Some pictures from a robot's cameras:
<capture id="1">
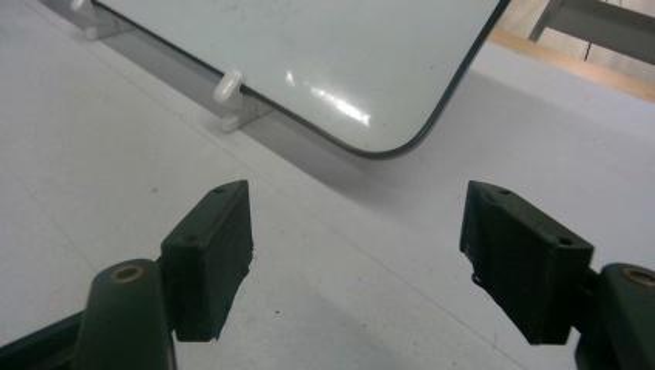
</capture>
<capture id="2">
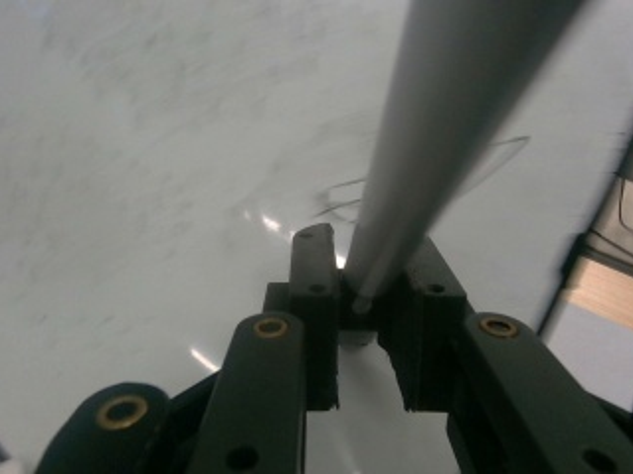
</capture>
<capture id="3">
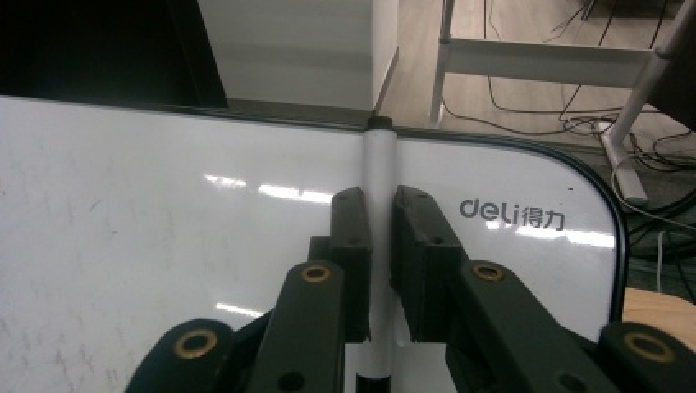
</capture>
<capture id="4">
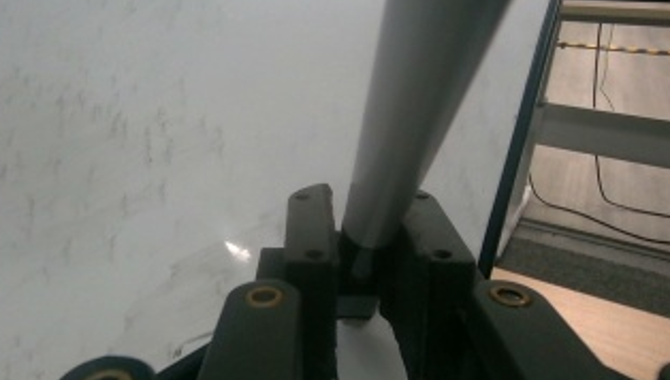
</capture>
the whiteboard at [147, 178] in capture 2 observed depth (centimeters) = 16.6
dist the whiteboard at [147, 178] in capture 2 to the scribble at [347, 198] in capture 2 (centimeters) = 8.1
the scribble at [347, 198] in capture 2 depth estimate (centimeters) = 13.6
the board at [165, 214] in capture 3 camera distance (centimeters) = 13.0
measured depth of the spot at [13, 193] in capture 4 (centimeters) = 17.8
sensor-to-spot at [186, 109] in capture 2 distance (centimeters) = 17.2
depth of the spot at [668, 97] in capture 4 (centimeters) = 206.4
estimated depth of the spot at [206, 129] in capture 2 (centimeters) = 16.5
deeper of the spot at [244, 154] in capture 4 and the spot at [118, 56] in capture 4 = spot at [118, 56] in capture 4
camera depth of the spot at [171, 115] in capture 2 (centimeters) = 17.3
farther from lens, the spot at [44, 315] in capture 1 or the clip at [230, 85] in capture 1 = clip at [230, 85] in capture 1
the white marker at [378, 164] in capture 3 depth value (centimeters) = 9.3
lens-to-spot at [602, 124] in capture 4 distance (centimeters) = 141.3
